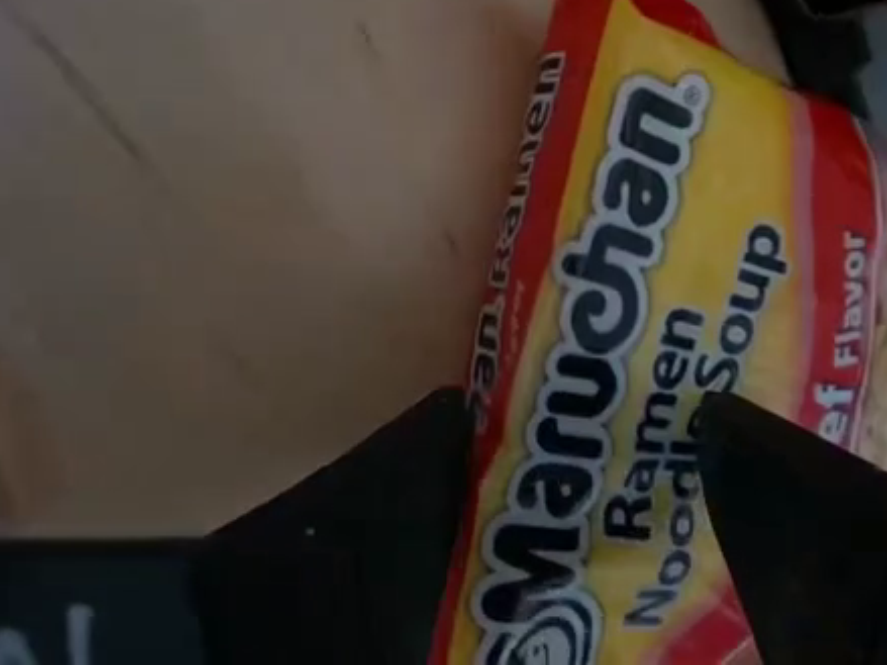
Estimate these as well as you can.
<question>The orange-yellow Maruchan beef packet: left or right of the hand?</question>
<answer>Should be right.</answer>
